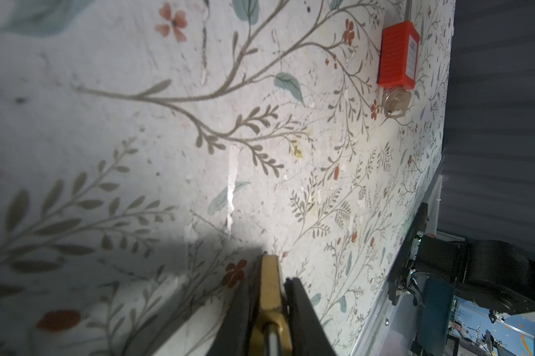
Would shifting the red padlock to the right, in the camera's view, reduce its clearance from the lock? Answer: no
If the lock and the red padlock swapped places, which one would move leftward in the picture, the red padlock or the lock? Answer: the red padlock
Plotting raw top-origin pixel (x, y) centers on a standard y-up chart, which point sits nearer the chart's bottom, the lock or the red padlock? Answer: the red padlock
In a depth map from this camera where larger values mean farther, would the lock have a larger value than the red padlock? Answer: no
